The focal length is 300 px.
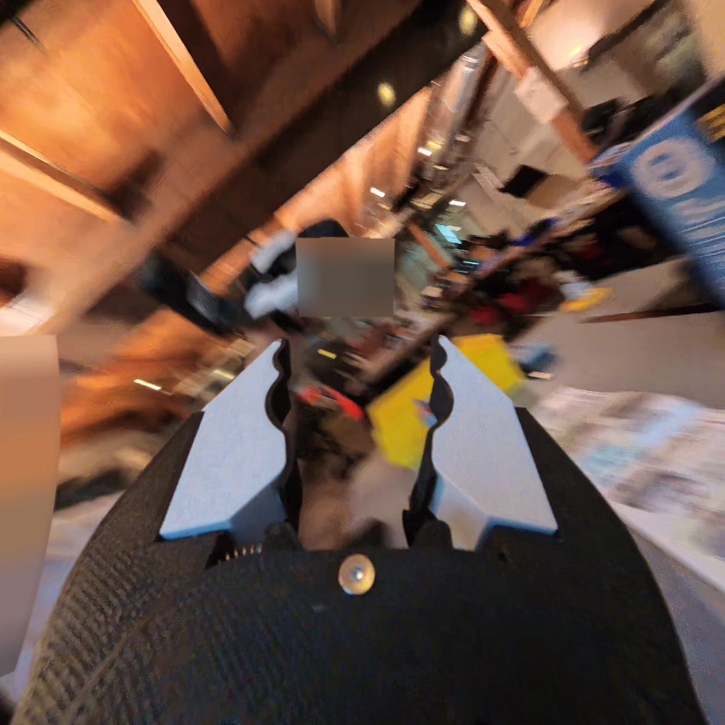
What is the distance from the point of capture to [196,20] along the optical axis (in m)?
2.120

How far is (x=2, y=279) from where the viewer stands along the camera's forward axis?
8.734ft

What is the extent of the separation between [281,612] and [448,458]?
0.152ft

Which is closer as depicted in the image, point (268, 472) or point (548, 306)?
point (268, 472)

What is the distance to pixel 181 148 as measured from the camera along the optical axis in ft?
9.065

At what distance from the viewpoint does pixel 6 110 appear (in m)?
1.855

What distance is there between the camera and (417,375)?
0.745 m

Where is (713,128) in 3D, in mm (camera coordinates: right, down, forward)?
(224, -150, 194)

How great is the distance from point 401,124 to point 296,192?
273.2 centimetres

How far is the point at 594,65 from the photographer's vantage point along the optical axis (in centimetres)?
450.4

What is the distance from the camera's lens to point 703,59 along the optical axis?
175.88 inches

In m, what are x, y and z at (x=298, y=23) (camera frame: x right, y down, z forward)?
(-0.544, -2.899, 2.599)

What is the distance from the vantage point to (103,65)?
1.990m

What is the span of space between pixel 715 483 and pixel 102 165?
145.31 inches

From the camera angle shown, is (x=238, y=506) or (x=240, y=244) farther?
(x=240, y=244)

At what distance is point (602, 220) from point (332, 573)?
8.494 feet

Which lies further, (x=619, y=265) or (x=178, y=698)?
(x=619, y=265)

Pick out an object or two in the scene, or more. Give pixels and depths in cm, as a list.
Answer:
- blue box (674, 188): 23.6 cm
